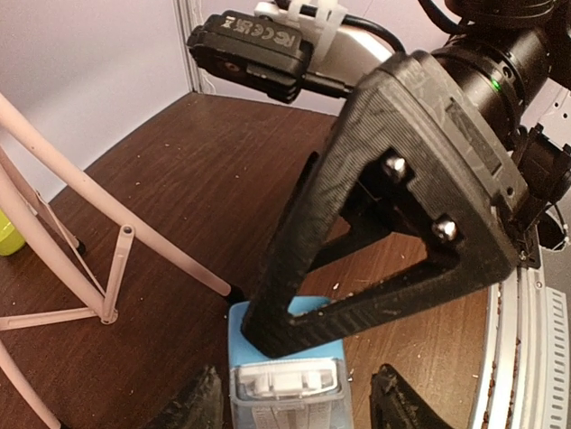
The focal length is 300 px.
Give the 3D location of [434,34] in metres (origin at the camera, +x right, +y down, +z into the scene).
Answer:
(0.271, -0.333, 0.448)

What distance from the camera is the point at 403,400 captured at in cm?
6.6

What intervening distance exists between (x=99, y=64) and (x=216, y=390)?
0.650 m

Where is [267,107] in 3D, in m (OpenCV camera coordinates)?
(-0.040, -0.232, 0.630)

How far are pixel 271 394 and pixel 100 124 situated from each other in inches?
25.59

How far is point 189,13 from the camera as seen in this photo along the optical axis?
61.9cm

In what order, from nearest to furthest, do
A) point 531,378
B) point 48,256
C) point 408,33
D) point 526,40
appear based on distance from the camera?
point 526,40
point 48,256
point 531,378
point 408,33

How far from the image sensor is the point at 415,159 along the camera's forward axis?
0.067 metres

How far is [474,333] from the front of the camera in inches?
10.70

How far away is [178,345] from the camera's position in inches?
11.13

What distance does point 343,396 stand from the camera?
83 mm

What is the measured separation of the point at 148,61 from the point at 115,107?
138 mm

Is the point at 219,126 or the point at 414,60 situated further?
the point at 219,126

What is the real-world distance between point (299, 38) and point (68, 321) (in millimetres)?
389

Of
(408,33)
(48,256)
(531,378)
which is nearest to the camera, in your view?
(48,256)

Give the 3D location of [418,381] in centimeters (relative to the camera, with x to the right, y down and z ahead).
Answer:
(12.8, 16.1, 24.5)

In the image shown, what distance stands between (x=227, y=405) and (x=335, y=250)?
18.6cm

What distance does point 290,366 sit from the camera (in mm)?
86

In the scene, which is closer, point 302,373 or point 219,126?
point 302,373

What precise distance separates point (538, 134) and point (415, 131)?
0.360m

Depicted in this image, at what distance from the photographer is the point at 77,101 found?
0.476m

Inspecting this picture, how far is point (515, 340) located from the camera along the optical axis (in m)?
0.257
